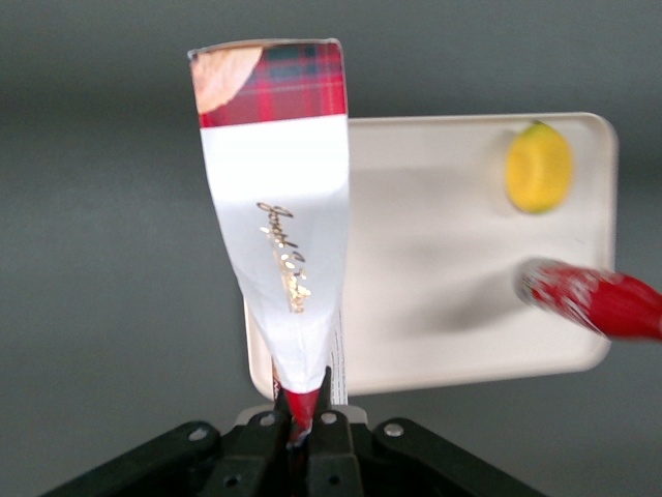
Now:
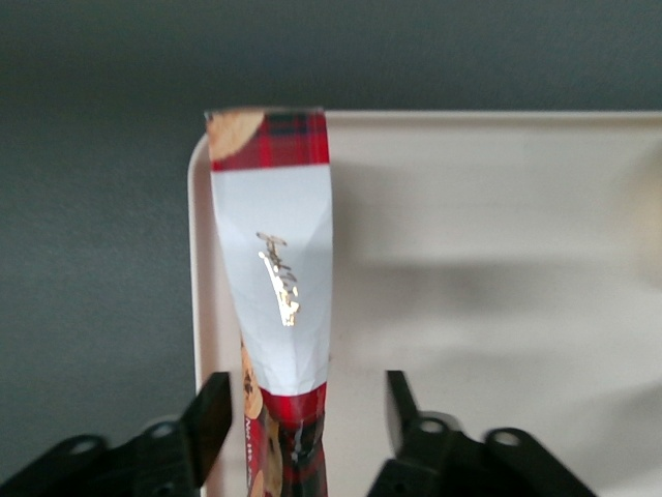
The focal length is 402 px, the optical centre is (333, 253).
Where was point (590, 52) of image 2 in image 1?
[462, 75]
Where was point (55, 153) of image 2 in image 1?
[152, 145]
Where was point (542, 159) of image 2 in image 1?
[434, 141]
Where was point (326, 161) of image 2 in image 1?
moved
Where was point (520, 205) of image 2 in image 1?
[421, 168]
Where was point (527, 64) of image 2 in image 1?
[424, 84]
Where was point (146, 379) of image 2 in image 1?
[210, 272]
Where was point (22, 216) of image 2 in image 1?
[136, 182]
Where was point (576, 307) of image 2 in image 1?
[455, 227]
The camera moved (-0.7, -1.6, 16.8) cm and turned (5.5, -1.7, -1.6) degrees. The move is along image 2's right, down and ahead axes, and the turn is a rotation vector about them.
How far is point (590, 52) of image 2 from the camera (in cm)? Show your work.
Match in image 1: (462, 75)
Lens distortion: small
Corrected for the turn = (462, 75) rotated by (-5.5, 1.7, 1.6) degrees = (475, 122)
Disparity in x = 475 - 590 = -115 px
Pixels from centre = 475 - 333 = 142 px
Depth = (focal length * move right - pixels from centre * move ahead) / disparity = (402 * (-0.7) - 142 * 16.8) / (-115) = (-281.4 - 2385.6) / (-115) = -2667 / (-115) = 23.2 cm
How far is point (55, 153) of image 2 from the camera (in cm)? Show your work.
Match in image 1: (152, 145)
Lens distortion: small
Corrected for the turn = (152, 145) rotated by (-5.5, 1.7, 1.6) degrees = (172, 182)
Disparity in x = 172 - 55 = 117 px
Pixels from centre = 172 - 333 = -161 px
Depth = (focal length * move right - pixels from centre * move ahead) / disparity = (402 * (-0.7) - (-161) * 16.8) / 117 = (-281.4 - (-2704.8)) / 117 = 2423.4 / 117 = 20.7 cm
